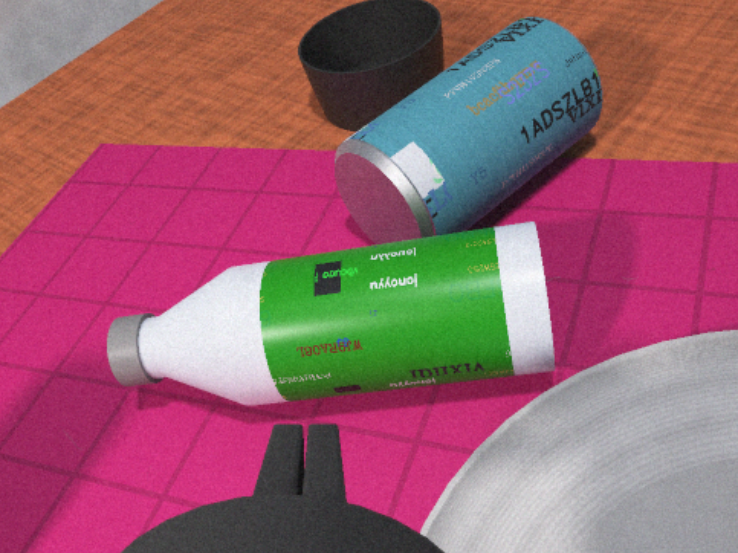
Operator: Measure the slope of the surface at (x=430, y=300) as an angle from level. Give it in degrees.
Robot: 36°
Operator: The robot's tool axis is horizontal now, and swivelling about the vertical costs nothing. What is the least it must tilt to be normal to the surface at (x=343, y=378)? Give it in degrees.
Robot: 0°
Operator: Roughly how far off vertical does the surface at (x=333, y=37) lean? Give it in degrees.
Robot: 6°
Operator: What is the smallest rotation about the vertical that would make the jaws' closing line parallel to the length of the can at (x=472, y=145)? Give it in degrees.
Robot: 40°
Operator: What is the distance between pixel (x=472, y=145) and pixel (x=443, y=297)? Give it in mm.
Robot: 89 millimetres
